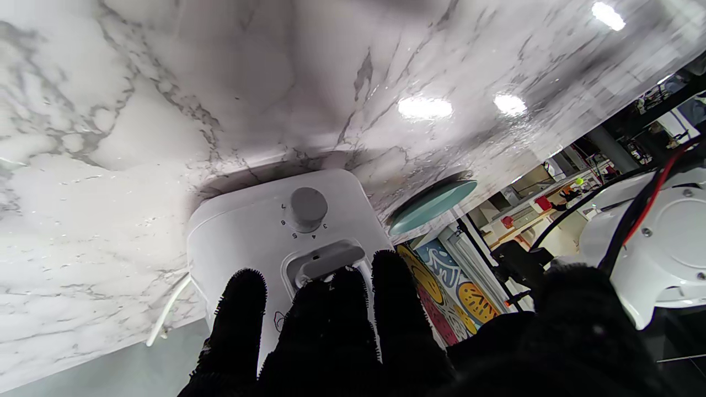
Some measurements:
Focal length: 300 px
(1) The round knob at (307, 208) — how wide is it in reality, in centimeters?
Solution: 2.3cm
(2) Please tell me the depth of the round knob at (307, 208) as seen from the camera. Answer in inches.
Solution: 7.2in
